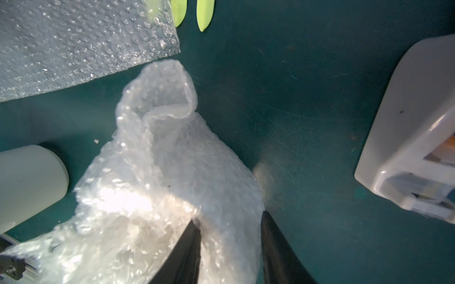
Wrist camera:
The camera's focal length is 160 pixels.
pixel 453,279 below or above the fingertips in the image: below
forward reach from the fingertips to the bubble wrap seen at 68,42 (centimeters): 14
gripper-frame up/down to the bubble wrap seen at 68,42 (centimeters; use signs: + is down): -10
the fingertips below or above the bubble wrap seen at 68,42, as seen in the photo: below
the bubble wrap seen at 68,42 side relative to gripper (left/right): left
